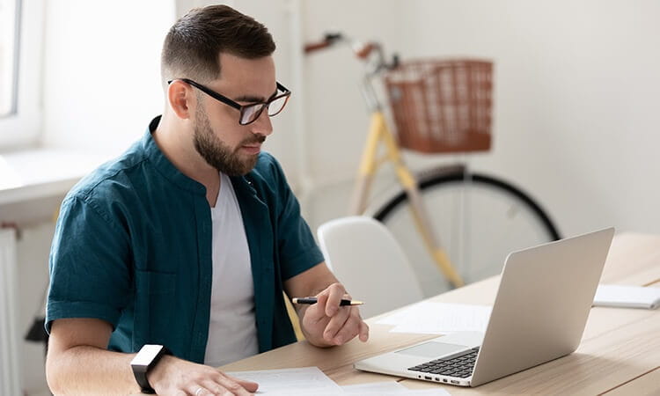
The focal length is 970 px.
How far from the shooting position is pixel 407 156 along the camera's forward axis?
4.12 meters

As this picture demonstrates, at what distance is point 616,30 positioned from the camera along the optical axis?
3.49 meters

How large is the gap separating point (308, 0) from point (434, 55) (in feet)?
2.25

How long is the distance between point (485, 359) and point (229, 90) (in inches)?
25.6

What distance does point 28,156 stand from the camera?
298 centimetres

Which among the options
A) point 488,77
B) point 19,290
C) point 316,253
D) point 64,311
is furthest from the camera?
point 488,77

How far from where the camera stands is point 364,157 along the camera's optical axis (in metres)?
3.50

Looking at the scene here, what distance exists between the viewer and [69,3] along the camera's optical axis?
2992 millimetres

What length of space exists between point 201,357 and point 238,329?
0.35 ft

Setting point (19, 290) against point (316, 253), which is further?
point (19, 290)

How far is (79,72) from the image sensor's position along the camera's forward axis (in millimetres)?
3018

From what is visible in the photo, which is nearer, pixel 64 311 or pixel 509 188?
pixel 64 311

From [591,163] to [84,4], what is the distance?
1.91 m

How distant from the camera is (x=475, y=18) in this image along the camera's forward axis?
12.6 feet

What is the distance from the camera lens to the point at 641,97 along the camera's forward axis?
3.48m

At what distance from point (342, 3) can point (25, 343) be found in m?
1.70

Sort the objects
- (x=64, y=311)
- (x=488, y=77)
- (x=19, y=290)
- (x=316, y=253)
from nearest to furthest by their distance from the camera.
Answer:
(x=64, y=311) → (x=316, y=253) → (x=19, y=290) → (x=488, y=77)

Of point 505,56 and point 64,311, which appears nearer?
point 64,311

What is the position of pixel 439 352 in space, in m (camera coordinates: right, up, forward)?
(0.18, -0.26, 1.63)

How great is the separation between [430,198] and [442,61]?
90cm

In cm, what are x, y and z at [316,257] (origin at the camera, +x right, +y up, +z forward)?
(-3, -12, 197)

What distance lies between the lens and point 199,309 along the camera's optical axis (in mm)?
1768

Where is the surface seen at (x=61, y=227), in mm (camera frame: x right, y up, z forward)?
(-454, -50, 1647)
